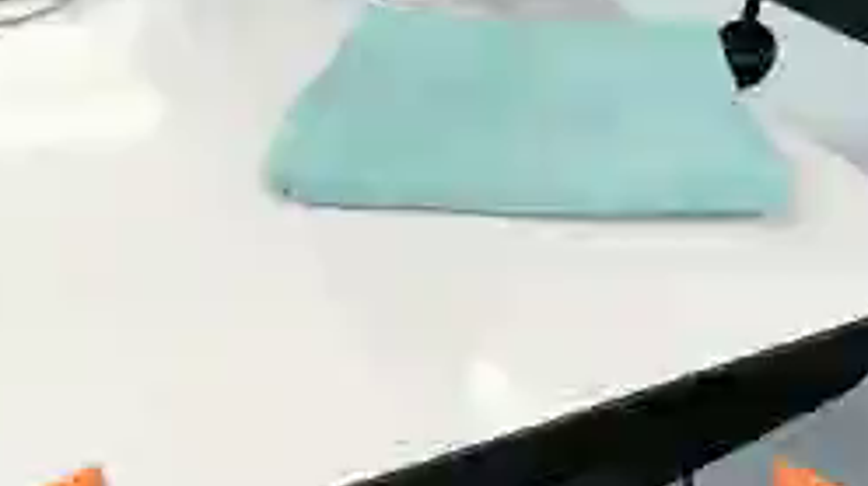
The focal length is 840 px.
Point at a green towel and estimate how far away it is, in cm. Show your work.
Location: (453, 113)
Edge pixels: (294, 103), (756, 126)
Apparent size = √((756 − 294)² + (126 − 103)²) = 463 px
Real size ≈ 25.3 cm
Depth = focal length × real size / apparent size = 840 × 25.3 / 463 = 45.9 cm
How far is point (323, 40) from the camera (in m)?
0.56
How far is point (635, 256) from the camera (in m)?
0.36
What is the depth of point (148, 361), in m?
0.31
